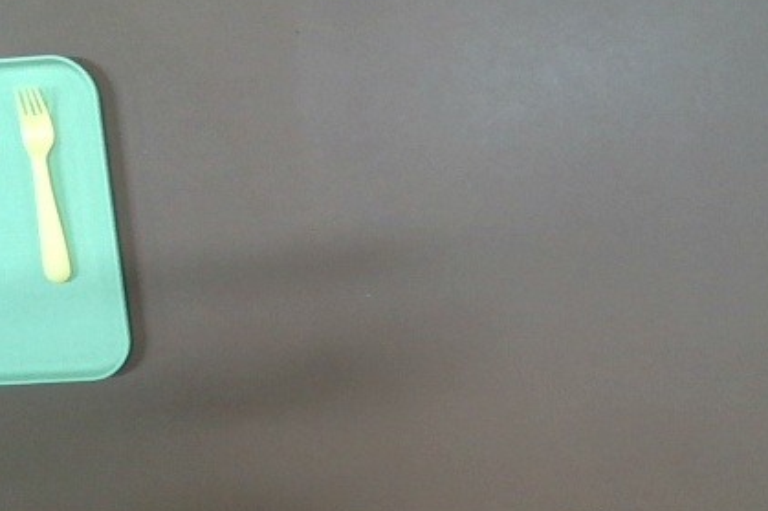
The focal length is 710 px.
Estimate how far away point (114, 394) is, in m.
0.608
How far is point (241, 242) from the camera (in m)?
0.582
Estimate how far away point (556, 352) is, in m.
0.588
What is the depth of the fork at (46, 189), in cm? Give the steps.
True size ≈ 15.7 cm
Edges: (30, 87), (61, 280)
Size in pixels = √((61 − 30)² + (280 − 87)²) = 195 px
Depth = focal length × true size ÷ size in pixels = 710 × 15.7 ÷ 195 = 57.2 cm
